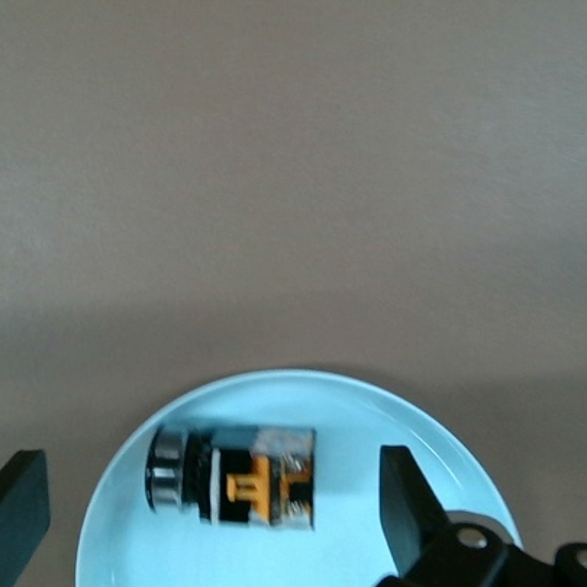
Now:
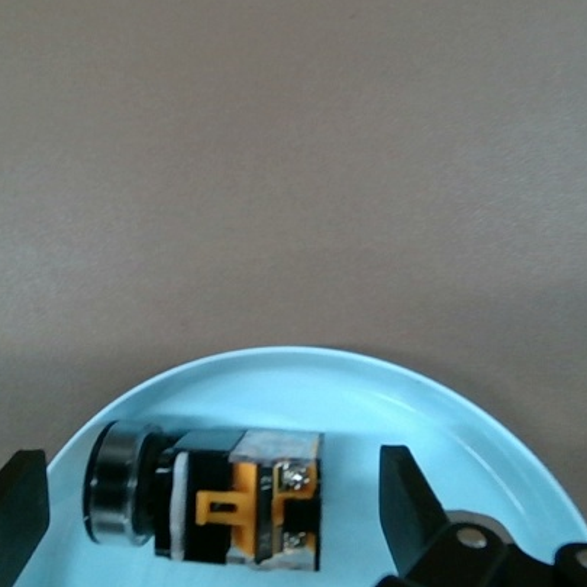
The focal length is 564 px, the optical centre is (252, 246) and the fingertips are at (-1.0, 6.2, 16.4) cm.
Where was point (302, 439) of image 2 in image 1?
[300, 436]
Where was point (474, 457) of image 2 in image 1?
[427, 447]
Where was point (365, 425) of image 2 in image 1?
[345, 422]
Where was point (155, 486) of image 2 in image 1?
[197, 472]
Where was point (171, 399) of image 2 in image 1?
[202, 406]
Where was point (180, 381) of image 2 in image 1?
[208, 394]
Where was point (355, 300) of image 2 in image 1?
[339, 331]
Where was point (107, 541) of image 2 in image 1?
[163, 511]
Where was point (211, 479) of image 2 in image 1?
[236, 466]
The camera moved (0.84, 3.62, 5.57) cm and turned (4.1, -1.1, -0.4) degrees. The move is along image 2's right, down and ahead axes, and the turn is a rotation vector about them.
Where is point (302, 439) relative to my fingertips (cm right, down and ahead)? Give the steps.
In image 1: (300, 436)
Lens distortion: small
Corrected for the turn = (300, 436) rotated by (-4.1, 1.1, 0.4) degrees = (311, 483)
Shift in y = 483 - 439 = 44 px
Pixels from centre = 483 - 246 = 237 px
Depth = (focal length * move down - pixels from centre * move ahead) / shift = (564 * 3.62 - 237 * 5.57) / 44 = (2041.68 - 1320.09) / 44 = 721.59 / 44 = 16.4 cm
Right of the camera = (x - centre x) * depth / focal length = (302 - 252) * 16.4 / 564 = 1.5 cm
Down from the camera = (y - centre y) * depth / focal length = (439 - 246) * 16.4 / 564 = 5.6 cm
Offset = (right, down, depth) - fingertips = (1.5, 5.6, 16.4) - (-1.0, 6.2, 16.4) = (2.5, -0.6, 0.0) cm
Between the fingers? maybe
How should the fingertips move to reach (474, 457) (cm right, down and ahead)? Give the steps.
In image 1: (427, 447)
Lens distortion: small
Corrected for the turn = (427, 447) rotated by (-4.1, 1.1, 0.4) degrees = (443, 497)
Shift in y = 497 - 457 = 40 px
Pixels from centre = 497 - 246 = 251 px
Depth = (focal length * move down - pixels from centre * move ahead) / shift = (564 * 3.62 - 251 * 5.57) / 40 = (2041.68 - 1398.07) / 40 = 643.61 / 40 = 16.1 cm
Right of the camera = (x - centre x) * depth / focal length = (474 - 252) * 16.1 / 564 = 6.3 cm
Down from the camera = (y - centre y) * depth / focal length = (457 - 246) * 16.1 / 564 = 6.0 cm
Offset = (right, down, depth) - fingertips = (6.3, 6.0, 16.1) - (-1.0, 6.2, 16.4) = (7.3, -0.2, -0.3) cm
Between the fingers? no
